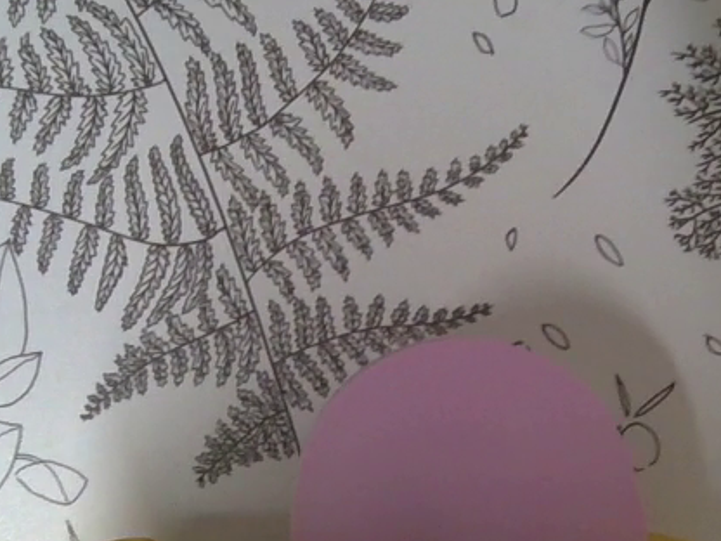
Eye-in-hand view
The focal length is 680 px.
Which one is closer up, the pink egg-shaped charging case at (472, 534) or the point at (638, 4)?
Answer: pink egg-shaped charging case at (472, 534)
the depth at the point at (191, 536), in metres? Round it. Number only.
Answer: 0.10
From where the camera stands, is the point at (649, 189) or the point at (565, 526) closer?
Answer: point at (565, 526)
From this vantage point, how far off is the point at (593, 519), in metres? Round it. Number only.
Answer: 0.07
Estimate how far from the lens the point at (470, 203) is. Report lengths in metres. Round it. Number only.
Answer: 0.10
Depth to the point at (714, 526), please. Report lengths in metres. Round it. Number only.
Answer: 0.10
